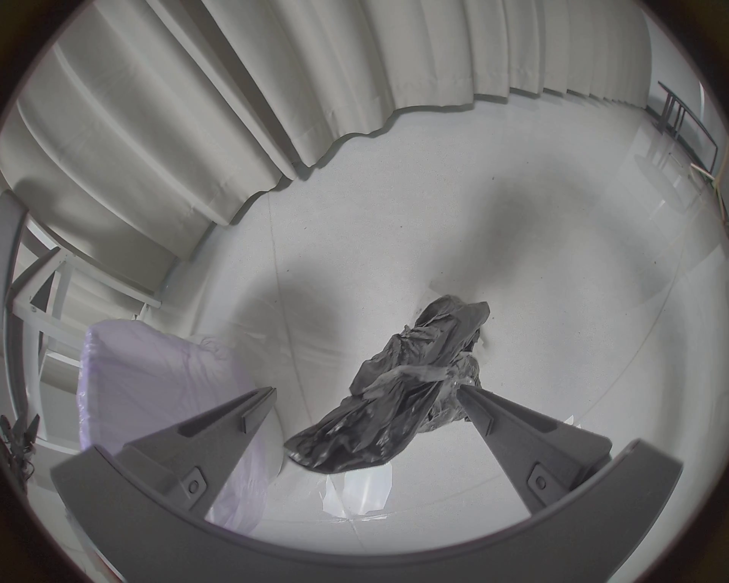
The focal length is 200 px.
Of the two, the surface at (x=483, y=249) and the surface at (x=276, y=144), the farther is the surface at (x=276, y=144).
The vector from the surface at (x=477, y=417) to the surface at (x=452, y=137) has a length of 20 inches.
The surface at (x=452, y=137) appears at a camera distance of 14 inches.
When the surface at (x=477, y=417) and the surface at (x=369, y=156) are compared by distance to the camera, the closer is the surface at (x=477, y=417).
